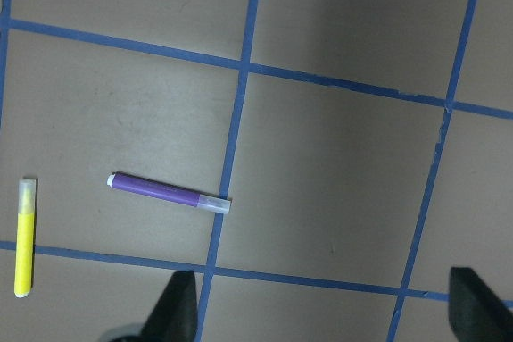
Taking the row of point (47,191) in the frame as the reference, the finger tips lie below it.
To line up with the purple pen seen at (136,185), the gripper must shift left.
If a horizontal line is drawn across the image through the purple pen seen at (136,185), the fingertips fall below it.
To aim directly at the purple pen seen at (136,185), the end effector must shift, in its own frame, down.
